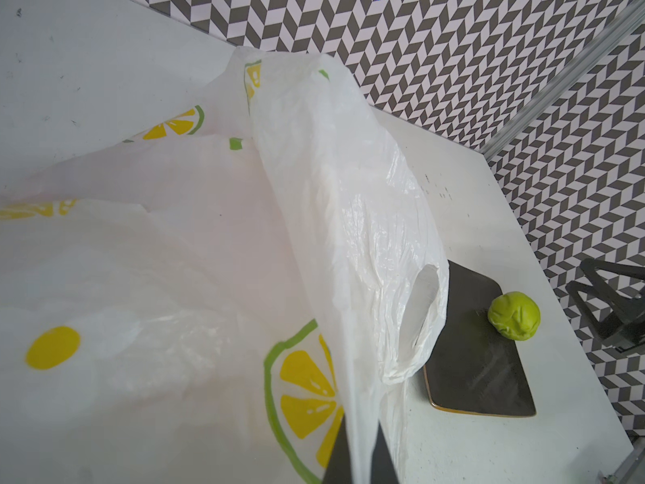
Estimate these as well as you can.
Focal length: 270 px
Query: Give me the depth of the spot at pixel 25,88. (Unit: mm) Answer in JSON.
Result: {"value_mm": 279}
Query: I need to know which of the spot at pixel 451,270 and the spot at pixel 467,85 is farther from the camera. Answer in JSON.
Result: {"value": "spot at pixel 467,85"}
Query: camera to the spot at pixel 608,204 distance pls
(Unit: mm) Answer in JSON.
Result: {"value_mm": 541}
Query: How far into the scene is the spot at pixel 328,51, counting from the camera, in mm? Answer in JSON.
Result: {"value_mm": 508}
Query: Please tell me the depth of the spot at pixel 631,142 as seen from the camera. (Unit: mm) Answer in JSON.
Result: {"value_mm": 519}
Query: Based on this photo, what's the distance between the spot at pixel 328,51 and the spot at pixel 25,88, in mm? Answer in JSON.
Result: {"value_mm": 408}
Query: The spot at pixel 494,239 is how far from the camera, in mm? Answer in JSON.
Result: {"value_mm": 556}
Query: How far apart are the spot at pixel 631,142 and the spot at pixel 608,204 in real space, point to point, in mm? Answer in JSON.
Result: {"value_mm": 122}
